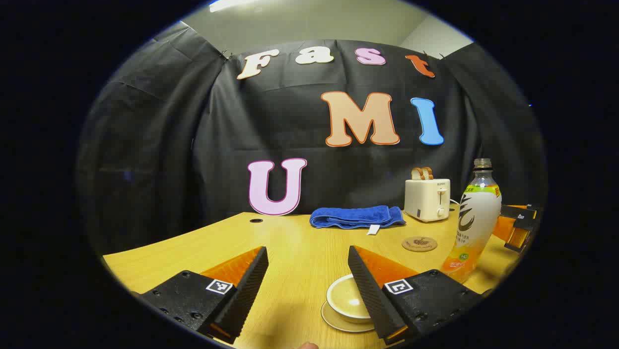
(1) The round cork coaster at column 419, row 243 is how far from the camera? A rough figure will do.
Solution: 274 millimeters.
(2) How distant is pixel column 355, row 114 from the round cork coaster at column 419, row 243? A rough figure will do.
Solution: 673 millimeters.
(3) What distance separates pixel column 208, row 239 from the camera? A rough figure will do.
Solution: 337 millimeters.
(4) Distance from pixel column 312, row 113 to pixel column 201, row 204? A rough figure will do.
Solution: 796 millimeters.
